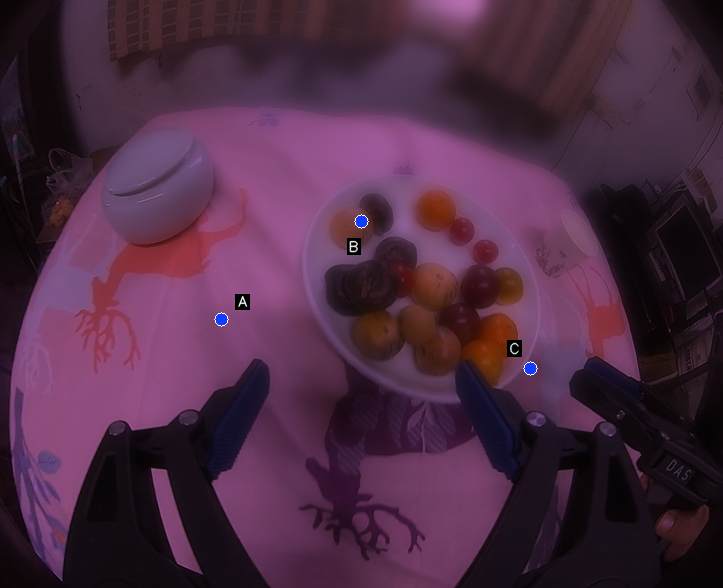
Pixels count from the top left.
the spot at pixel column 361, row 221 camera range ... 0.255 m.
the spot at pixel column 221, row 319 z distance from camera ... 0.219 m.
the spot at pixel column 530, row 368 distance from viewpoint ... 0.259 m.
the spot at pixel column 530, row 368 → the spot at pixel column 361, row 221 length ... 0.242 m.
